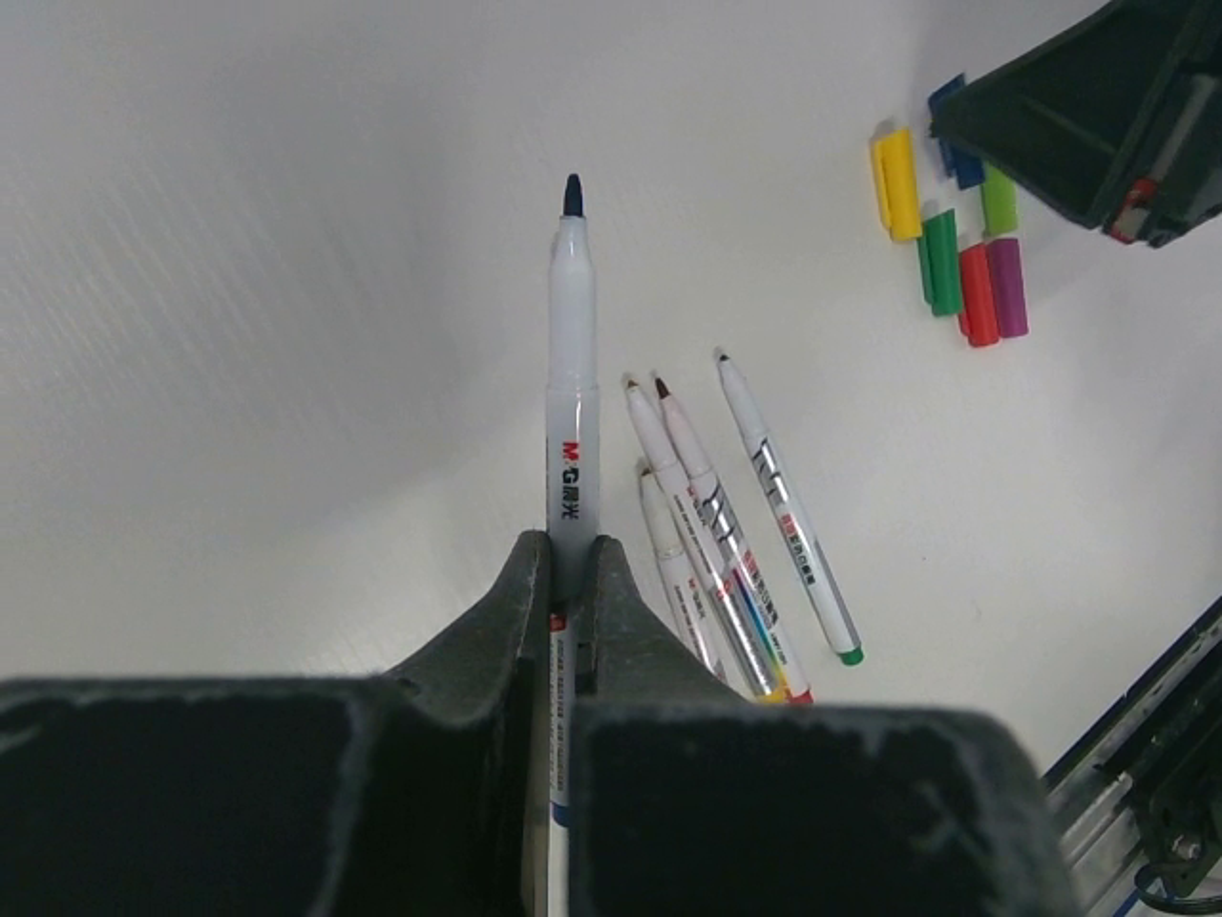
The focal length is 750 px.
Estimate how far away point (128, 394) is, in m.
0.191
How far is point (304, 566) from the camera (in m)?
0.210
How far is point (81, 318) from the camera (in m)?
0.186
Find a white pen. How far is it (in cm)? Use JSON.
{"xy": [808, 558], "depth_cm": 27.7}
